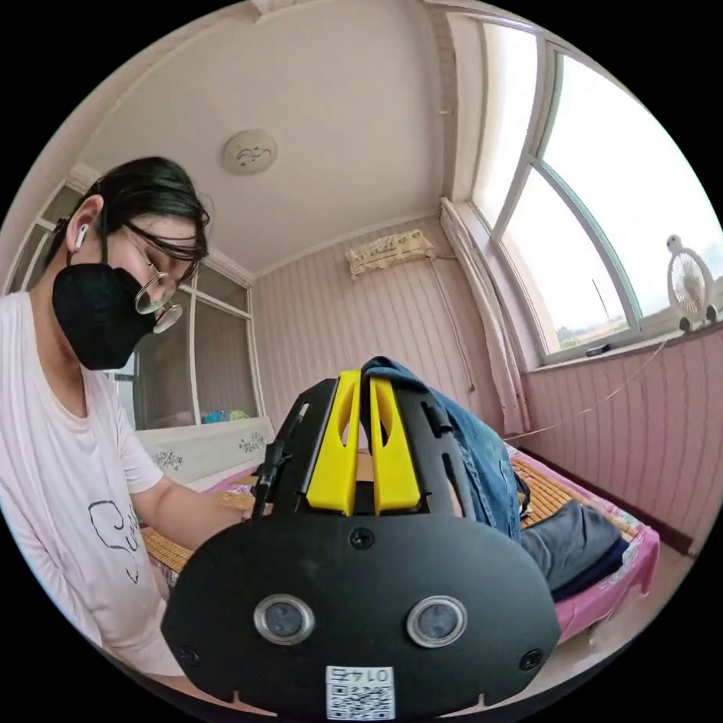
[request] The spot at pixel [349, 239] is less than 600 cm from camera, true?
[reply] Yes
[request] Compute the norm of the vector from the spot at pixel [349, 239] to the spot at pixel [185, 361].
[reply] About 248.8 cm
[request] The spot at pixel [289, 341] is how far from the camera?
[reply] About 268.5 cm
